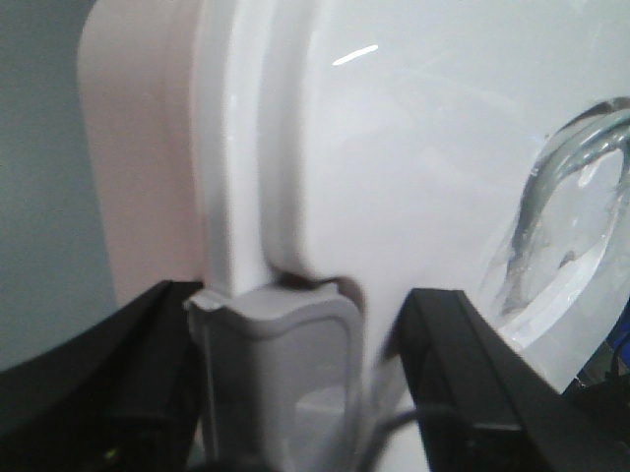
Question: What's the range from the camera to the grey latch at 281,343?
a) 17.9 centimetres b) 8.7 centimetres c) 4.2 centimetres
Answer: b)

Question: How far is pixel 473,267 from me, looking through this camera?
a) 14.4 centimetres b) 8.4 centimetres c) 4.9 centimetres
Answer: a)

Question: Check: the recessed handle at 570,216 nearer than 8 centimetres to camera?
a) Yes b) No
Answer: b)

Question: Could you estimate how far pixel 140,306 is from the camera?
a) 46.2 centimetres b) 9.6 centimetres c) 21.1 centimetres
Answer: b)

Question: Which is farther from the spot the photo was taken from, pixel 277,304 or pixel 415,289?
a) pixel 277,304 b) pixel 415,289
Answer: b)

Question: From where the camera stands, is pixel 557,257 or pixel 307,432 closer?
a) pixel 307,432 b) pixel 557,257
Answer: a)

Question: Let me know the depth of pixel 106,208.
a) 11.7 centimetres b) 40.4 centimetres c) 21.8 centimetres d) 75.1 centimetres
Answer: a)

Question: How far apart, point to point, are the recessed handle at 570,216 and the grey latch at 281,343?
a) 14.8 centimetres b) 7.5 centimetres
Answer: a)

